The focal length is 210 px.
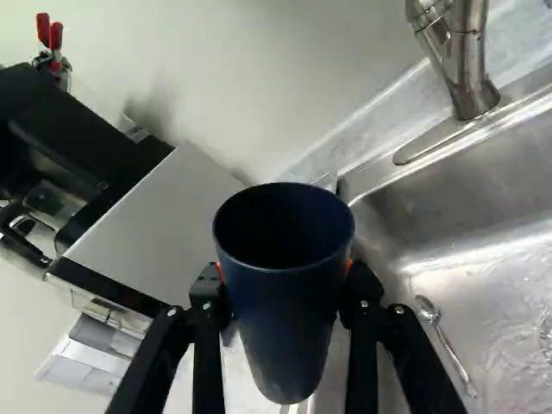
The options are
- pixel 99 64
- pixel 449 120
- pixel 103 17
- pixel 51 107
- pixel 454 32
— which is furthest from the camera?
pixel 99 64

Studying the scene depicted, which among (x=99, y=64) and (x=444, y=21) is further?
(x=99, y=64)

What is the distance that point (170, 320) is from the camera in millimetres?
114

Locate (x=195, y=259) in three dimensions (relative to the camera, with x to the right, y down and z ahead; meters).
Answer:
(-0.182, 0.090, 0.420)

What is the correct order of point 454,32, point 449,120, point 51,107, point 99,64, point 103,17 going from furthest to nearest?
1. point 99,64
2. point 103,17
3. point 51,107
4. point 449,120
5. point 454,32

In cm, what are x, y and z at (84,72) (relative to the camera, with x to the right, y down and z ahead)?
(-52.8, -37.6, 52.2)

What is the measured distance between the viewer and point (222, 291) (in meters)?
0.130

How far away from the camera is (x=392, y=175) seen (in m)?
0.371

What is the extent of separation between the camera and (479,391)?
0.280 m

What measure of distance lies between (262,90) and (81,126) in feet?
1.222

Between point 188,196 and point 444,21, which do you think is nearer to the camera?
point 444,21

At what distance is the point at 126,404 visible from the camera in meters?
0.077

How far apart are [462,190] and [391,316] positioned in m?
0.338

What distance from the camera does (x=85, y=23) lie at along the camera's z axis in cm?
43.2

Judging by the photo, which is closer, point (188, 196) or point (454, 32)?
point (454, 32)

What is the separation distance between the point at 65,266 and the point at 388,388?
1.705 ft

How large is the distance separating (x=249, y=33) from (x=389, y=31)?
25.0cm

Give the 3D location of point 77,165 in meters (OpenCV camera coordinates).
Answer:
(-0.384, -0.093, 0.373)

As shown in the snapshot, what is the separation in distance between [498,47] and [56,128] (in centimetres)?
76.4

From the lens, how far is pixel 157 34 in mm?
421

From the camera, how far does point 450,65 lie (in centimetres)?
25.3

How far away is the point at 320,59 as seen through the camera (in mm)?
391
